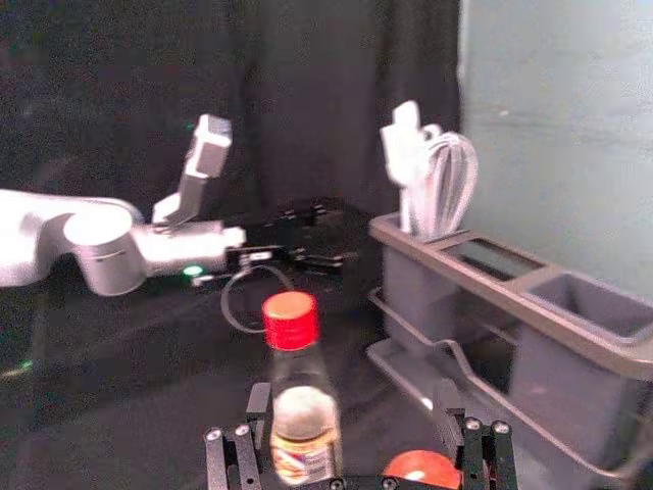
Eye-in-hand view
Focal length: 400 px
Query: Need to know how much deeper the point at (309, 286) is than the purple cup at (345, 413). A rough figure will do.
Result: This photo doesn't show any purple cup.
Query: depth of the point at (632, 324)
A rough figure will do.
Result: 235 mm
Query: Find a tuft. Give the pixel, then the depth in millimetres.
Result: This photo doesn't show any tuft.
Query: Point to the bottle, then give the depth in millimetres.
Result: (303, 399), 224 mm
